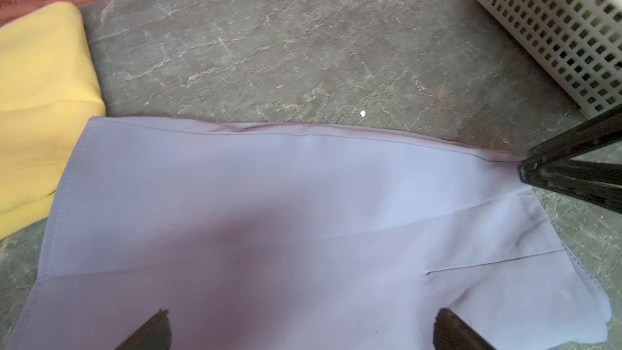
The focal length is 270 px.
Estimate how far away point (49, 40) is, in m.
0.277
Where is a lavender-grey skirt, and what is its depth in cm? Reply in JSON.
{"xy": [275, 205], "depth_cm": 24.5}
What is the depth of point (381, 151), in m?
0.266
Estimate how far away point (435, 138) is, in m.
0.283
